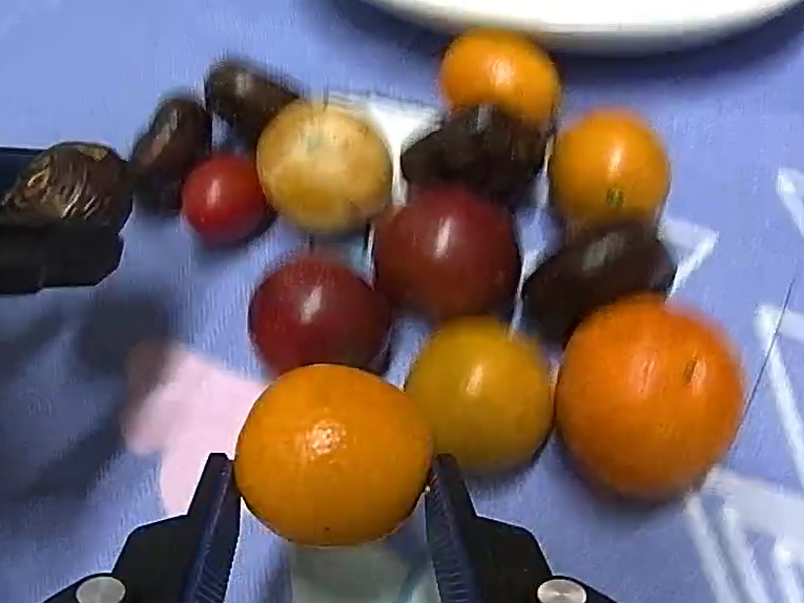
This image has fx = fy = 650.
### Is the breadth of the orange seen at x=332, y=444 smaller than 2 centimetres? (Y/N)
N.

### Give me the range from the camera to the yellow fruit seen at x=478, y=382. Report lengths in cm. Round it. Number only.
14

### Depth to the orange seen at x=332, y=444, please. Report lengths in cm. Round it. Number only.
11

### Let me know the depth of the dark brown round fruit seen at x=444, y=254. Report lengths in cm. Round it. Number only.
16

